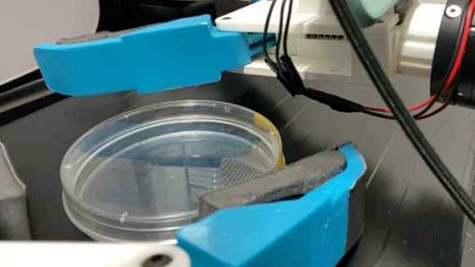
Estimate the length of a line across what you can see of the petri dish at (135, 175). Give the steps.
Physical span ≈ 9.6 cm
Edges: (75, 225), (243, 107)
Span in pixels = √((243 - 75)² + (225 - 107)²) = 205 px
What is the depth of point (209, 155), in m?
0.196
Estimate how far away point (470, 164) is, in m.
0.217
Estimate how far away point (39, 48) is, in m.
0.208
